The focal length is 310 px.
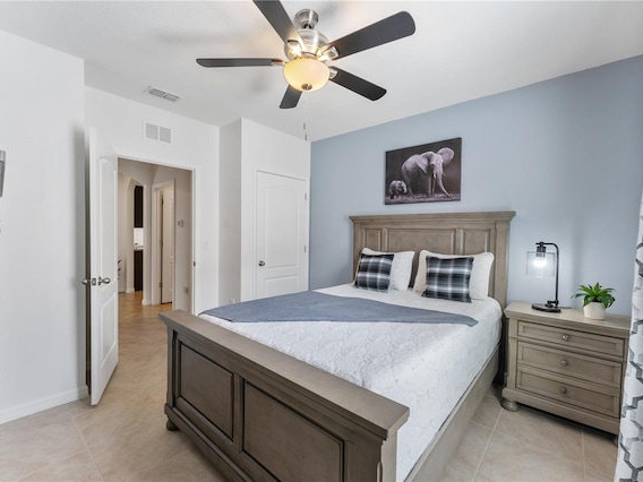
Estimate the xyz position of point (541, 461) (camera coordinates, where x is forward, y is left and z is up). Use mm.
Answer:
(1730, -1259, -1257)

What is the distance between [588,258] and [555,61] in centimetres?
150

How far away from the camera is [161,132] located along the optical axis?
333 centimetres

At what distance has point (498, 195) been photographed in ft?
9.09

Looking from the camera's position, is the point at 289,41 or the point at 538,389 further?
the point at 538,389

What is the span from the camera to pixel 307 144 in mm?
4332

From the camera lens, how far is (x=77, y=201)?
2.44 metres

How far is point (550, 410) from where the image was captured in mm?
2079

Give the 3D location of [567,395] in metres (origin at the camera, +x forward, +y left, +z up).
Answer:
(2.03, -1.65, -1.04)

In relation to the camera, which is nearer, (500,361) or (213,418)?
(213,418)

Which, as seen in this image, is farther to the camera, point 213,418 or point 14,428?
point 14,428

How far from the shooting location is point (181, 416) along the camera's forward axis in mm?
1882

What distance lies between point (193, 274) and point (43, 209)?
1671 millimetres

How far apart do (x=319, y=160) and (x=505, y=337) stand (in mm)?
3010

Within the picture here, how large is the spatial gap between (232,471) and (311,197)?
11.1 feet

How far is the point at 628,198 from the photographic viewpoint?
2.18 meters

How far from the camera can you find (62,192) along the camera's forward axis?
2.35m

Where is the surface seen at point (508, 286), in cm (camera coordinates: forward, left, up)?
(272, -168, -41)

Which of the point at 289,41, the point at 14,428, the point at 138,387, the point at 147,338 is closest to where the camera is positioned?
the point at 289,41

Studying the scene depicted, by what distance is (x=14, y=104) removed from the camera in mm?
2135

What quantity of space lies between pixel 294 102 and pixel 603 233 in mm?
2511

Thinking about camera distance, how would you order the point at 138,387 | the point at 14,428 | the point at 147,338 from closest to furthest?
the point at 14,428, the point at 138,387, the point at 147,338

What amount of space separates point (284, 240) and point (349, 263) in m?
0.90
